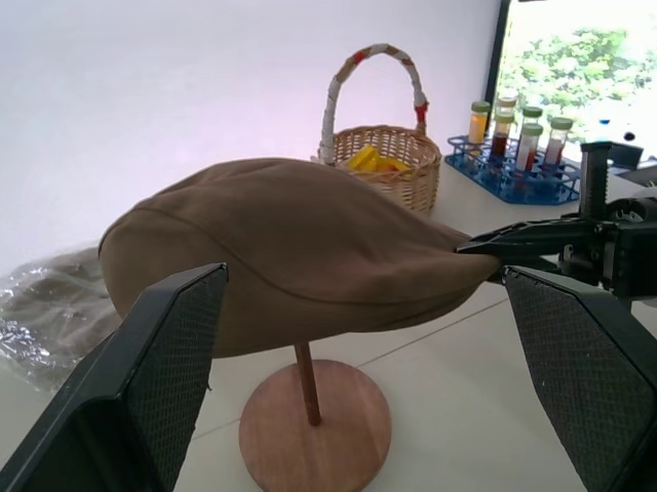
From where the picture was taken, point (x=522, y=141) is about 0.65 m away.
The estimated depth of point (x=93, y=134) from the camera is 0.69 m.
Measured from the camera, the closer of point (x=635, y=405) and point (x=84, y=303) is point (x=635, y=405).
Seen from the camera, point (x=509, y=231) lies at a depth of 0.22 m.
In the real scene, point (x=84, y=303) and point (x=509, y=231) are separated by 0.46 m, point to point.
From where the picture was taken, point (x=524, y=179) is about 0.64 m away.
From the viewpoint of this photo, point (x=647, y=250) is 0.19 m away.
